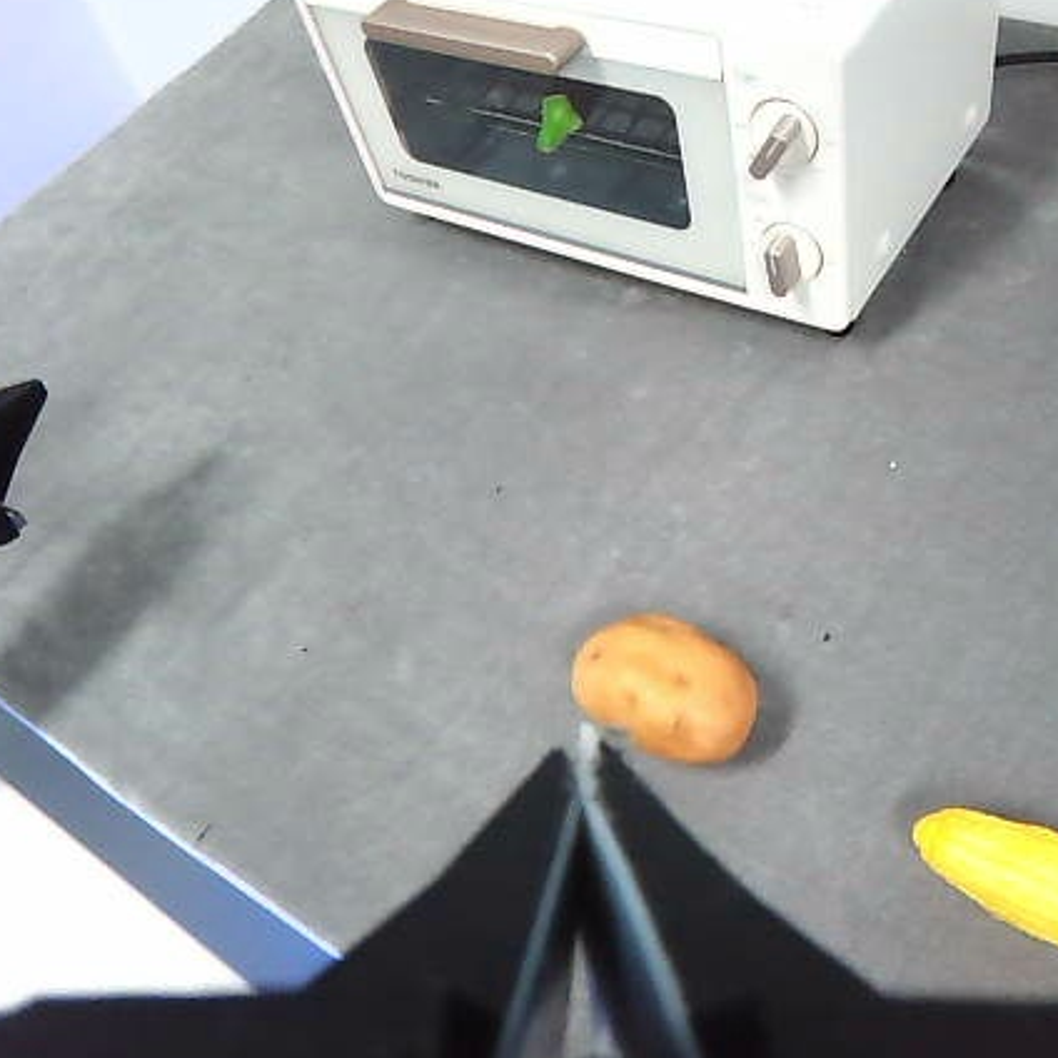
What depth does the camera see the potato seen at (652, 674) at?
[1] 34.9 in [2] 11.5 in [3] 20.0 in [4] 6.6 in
3
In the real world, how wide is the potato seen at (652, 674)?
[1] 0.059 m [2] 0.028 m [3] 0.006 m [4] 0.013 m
1
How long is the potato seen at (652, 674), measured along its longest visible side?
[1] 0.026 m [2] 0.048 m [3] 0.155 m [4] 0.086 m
4
